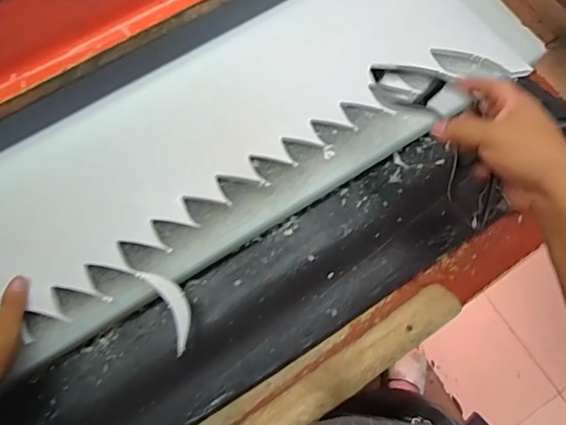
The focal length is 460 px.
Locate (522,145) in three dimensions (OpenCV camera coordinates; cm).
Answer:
(18.7, -5.2, 35.6)

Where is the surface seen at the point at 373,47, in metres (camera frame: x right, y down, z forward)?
(0.124, -0.228, 0.631)

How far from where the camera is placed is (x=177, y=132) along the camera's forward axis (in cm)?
62.8

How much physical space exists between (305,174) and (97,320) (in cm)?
27.8

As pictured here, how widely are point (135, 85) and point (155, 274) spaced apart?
0.24 meters

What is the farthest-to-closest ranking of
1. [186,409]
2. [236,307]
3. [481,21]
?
[481,21] > [236,307] > [186,409]

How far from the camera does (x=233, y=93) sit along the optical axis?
0.63 metres

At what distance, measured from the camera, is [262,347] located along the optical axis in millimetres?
483

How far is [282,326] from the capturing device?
49.5 cm

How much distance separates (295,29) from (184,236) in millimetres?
317

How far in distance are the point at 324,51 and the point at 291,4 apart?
0.08 metres

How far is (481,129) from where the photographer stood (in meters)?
0.37

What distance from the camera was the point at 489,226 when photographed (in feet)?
1.75

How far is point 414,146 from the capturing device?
0.59 metres

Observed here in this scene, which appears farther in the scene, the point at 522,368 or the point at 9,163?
the point at 522,368

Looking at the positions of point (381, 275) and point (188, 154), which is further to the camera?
point (188, 154)

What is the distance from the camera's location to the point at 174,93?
592mm

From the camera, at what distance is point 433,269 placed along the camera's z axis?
517 millimetres

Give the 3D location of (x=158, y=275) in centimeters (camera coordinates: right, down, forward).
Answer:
(-13.3, 6.8, 49.0)

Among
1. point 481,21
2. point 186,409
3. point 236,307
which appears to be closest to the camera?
point 186,409

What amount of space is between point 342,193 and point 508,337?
3.909 feet

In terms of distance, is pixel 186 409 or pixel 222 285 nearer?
pixel 186 409

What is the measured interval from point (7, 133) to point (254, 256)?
1.017ft
